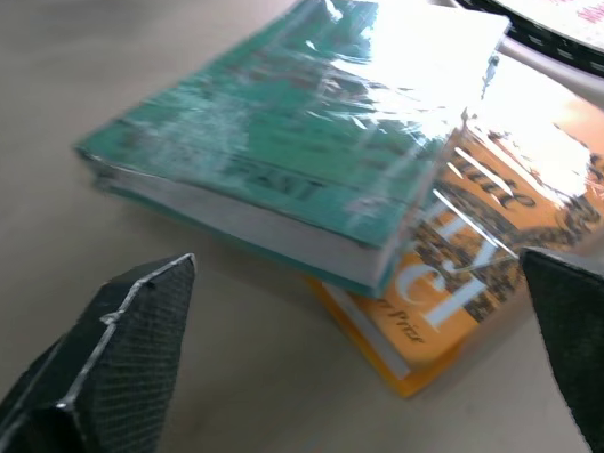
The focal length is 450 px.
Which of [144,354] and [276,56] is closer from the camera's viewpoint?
[144,354]

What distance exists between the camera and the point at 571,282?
79mm

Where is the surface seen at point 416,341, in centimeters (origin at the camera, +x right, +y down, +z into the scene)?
(3.6, 3.6, 14.2)

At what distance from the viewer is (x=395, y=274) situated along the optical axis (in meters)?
0.157

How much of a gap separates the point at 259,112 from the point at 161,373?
0.129m

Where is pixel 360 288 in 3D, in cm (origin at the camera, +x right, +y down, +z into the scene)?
(1.9, 2.0, 14.3)

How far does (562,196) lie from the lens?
186mm

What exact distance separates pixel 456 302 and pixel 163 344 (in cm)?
10.2

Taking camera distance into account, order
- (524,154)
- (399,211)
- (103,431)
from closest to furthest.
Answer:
(103,431)
(399,211)
(524,154)

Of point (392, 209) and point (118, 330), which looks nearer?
point (118, 330)

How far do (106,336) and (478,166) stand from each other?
0.570 ft

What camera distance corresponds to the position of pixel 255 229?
0.500 feet

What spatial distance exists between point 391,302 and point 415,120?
0.246 feet

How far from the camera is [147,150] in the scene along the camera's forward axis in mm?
170

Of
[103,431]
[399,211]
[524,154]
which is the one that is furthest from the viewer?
[524,154]

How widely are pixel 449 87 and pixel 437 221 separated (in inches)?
2.47

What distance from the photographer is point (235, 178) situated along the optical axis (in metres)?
0.157

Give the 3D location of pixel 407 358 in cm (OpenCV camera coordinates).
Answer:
(3.2, 4.0, 13.7)

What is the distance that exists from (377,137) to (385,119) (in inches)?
0.52

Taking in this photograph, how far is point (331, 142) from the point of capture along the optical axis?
0.560ft

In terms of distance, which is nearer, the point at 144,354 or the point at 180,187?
the point at 144,354

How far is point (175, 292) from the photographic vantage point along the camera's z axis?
0.298 ft

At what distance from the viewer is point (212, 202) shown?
0.156m
